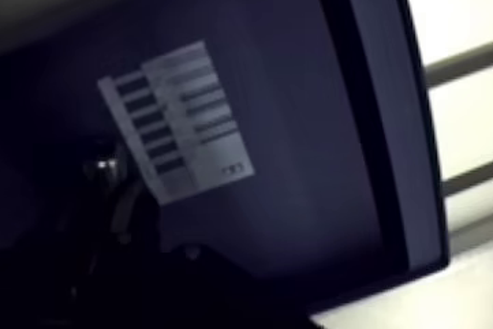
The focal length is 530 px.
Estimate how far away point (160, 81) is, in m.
0.16
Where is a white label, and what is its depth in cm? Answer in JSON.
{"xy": [167, 103], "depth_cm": 16.4}
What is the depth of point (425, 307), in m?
0.21
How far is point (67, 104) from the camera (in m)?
0.16
